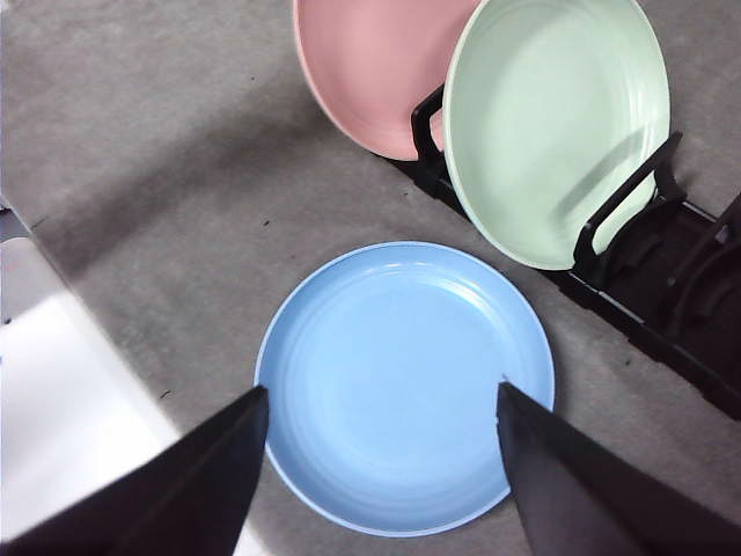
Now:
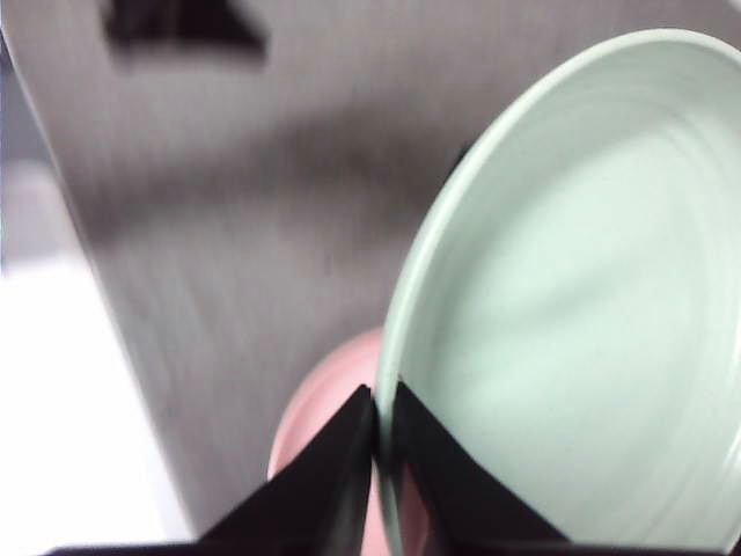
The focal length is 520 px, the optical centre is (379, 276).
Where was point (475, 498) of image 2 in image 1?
on the gripper
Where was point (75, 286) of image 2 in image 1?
[64, 314]
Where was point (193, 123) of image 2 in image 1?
[126, 157]
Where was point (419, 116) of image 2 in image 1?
hidden
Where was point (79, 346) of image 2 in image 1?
[78, 358]
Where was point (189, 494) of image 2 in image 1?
hidden
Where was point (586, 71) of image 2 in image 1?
out of view
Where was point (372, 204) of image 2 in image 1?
[292, 161]
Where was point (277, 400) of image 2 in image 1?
[251, 343]
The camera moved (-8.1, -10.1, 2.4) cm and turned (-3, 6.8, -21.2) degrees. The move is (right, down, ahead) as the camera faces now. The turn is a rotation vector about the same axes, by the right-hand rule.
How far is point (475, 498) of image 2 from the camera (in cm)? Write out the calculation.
Same point in image 1: it moves with the camera, so can't triangulate
Depth ≈ 7.4 cm
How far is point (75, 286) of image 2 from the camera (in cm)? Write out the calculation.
Same point in image 1: (64, 314)
Lens distortion: small
Without the rotation = (64, 314) rotated by (3, -6.8, 21.2) degrees = (-14, 151)
Parallax in y = 151 - 286 = -135 px
Pixels from centre = 151 - 276 = -125 px
Depth = (focal length · move down - pixels from centre · move ahead) / parallax = (520 · (-10.1) - (-125) · 2.4) / (-135) = (-5252 - (-300)) / (-135) = -4952 / (-135) = 36.7 cm
